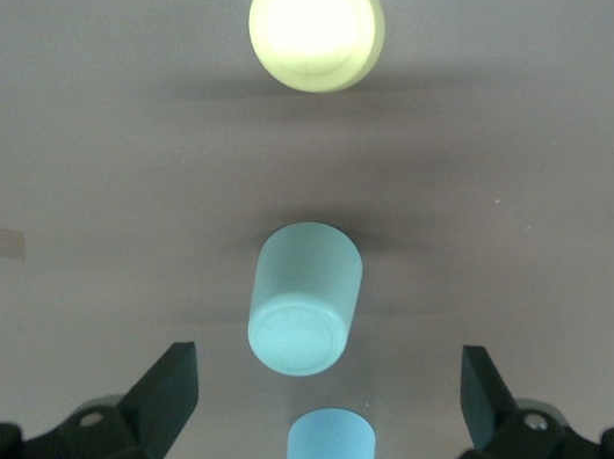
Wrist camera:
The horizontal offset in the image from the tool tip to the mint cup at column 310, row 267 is 2.0 cm to the left.
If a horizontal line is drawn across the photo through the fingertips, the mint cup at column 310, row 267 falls above it.
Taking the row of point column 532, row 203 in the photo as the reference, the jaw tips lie below it.
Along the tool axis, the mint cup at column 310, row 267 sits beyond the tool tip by 10.9 cm.
